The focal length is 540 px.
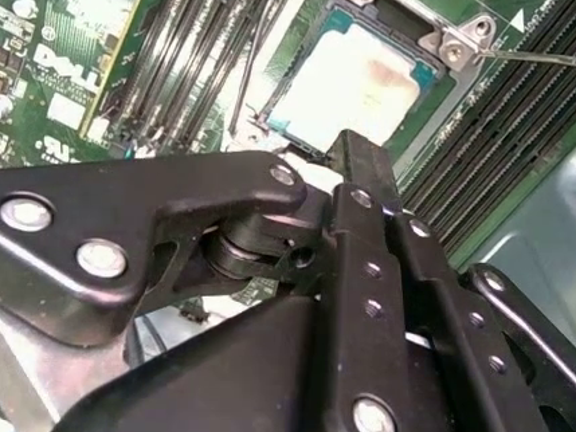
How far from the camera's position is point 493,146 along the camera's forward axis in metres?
0.21

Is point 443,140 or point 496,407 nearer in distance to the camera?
point 496,407

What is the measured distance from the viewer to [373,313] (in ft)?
0.27

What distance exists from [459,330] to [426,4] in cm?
13.8

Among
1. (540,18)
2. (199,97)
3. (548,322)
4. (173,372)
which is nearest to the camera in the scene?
(173,372)

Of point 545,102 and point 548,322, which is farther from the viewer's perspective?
point 545,102

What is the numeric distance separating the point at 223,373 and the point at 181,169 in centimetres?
4.4

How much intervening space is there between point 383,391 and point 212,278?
0.05 meters

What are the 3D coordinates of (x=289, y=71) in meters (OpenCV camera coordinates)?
(0.001, -0.055, 0.203)

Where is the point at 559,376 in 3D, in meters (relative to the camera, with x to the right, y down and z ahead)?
(0.053, 0.031, 0.102)

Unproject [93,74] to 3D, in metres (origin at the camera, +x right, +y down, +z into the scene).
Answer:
(-0.077, -0.056, 0.213)

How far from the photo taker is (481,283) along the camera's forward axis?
115mm

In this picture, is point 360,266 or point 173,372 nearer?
point 173,372

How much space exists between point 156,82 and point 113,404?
6.66 inches

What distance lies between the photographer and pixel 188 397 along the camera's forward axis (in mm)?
62

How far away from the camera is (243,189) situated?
0.336 ft

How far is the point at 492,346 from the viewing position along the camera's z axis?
0.09m

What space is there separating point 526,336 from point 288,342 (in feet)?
0.19

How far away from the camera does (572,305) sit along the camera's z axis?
0.18 metres

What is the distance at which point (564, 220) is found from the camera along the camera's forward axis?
0.20m

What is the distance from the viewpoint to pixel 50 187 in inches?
3.02

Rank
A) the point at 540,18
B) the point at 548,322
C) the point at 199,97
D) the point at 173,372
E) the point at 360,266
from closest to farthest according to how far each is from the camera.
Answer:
the point at 173,372 → the point at 360,266 → the point at 548,322 → the point at 540,18 → the point at 199,97

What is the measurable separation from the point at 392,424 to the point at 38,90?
0.21 meters
